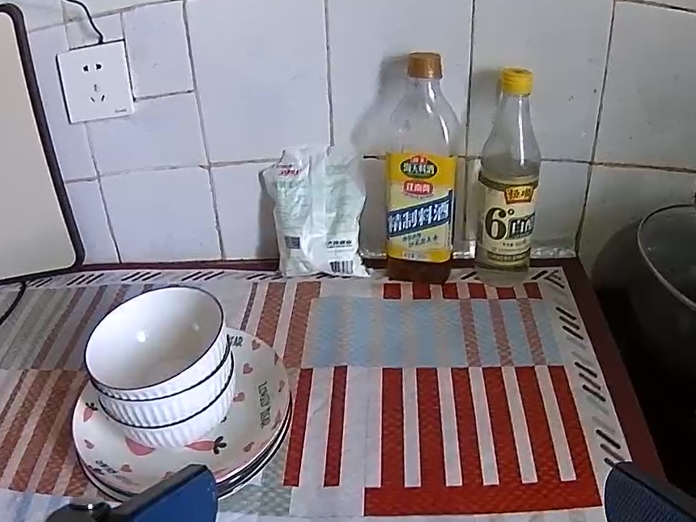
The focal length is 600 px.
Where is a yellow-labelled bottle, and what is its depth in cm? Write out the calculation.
Pixel: (511, 154)
Endpoints: (478, 173), (538, 180)
Size in pixels = √((538 − 478)² + (180 − 173)²) = 60 px
Real size ≈ 6.4 cm
Distance = focal length × real size / size in pixels = 600 × 6.4 / 60 = 64.0 cm
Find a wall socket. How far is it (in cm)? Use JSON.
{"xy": [93, 74], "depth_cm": 56.8}
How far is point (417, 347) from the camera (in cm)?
61.0
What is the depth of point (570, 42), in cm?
57.2
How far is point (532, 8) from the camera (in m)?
0.549
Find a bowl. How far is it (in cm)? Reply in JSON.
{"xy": [156, 344], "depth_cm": 46.8}
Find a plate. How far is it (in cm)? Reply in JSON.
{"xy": [120, 464], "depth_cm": 45.3}
